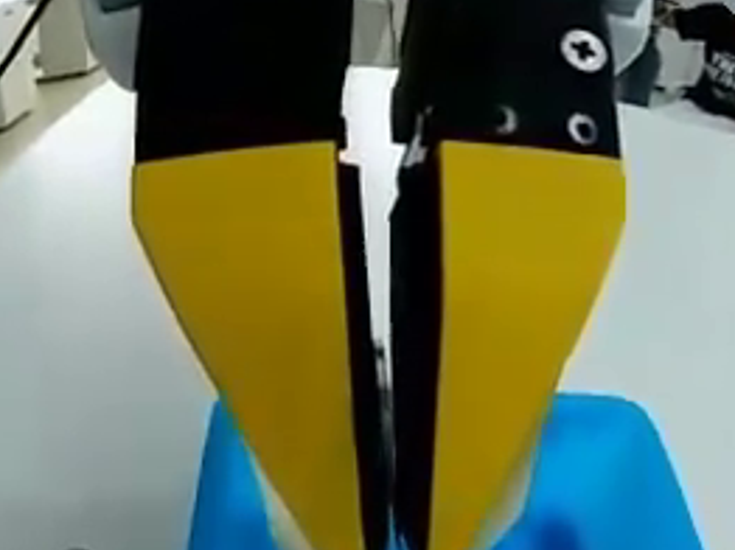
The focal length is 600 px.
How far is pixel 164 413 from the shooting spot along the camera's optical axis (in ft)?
0.698

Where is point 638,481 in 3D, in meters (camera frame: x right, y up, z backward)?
(0.076, -0.055, -0.147)

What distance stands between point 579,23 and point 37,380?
240mm

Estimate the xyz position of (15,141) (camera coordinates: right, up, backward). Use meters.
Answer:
(-1.768, 0.776, -2.611)

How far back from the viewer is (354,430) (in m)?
0.062

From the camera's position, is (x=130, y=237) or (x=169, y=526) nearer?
(x=169, y=526)

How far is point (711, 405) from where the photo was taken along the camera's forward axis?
0.774 feet

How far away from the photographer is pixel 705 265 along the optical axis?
1.151ft

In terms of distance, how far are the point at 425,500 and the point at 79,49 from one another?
418.1 centimetres

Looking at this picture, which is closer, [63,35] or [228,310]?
[228,310]

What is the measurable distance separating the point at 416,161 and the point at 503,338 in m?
0.022

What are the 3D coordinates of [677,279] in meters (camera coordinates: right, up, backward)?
(0.187, 0.005, -0.329)

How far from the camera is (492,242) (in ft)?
0.204

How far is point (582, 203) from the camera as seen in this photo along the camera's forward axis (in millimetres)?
63

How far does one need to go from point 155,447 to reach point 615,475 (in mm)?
157

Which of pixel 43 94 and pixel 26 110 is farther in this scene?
pixel 43 94

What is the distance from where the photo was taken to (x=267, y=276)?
2.37 inches

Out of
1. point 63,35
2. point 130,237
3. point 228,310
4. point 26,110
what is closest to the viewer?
point 228,310

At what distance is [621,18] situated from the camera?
69 mm

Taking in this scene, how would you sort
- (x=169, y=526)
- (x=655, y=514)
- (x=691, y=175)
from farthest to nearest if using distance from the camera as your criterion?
1. (x=691, y=175)
2. (x=169, y=526)
3. (x=655, y=514)

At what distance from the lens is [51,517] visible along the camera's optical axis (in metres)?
0.169

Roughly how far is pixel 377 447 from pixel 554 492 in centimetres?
13.1

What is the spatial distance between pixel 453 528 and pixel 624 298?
27.2cm
